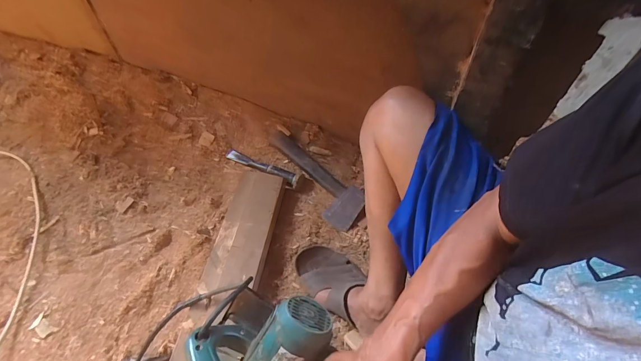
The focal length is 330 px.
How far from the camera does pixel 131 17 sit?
0.896 m

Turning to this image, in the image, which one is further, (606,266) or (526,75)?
(526,75)

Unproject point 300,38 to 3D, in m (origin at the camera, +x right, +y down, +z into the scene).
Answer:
(-0.047, -0.334, 0.775)

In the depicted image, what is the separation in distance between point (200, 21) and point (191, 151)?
13.28 inches

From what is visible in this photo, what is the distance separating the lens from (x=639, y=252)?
0.206m

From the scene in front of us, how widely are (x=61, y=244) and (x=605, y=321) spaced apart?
3.081 feet

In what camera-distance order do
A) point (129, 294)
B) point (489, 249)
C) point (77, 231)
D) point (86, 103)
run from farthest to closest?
point (86, 103) > point (77, 231) > point (129, 294) > point (489, 249)

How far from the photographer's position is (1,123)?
101.2 centimetres

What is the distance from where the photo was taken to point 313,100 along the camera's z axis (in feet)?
2.577

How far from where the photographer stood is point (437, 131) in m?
0.503

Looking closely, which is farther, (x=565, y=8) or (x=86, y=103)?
(x=86, y=103)

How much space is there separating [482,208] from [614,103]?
0.194 m

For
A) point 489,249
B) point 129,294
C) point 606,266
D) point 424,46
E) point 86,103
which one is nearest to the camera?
point 606,266

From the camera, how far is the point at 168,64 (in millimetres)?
995

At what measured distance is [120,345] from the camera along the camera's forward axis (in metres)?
0.632

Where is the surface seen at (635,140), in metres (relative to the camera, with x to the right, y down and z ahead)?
(0.201, -0.025, 0.211)

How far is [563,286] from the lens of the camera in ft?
0.890

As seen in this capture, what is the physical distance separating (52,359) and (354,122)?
2.570ft

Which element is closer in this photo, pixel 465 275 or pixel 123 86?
pixel 465 275

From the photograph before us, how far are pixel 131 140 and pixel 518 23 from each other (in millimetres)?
952

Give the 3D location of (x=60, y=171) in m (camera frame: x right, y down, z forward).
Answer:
(-0.685, -0.023, 0.867)

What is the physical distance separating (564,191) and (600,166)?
4.0 cm

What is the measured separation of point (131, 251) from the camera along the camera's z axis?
738mm
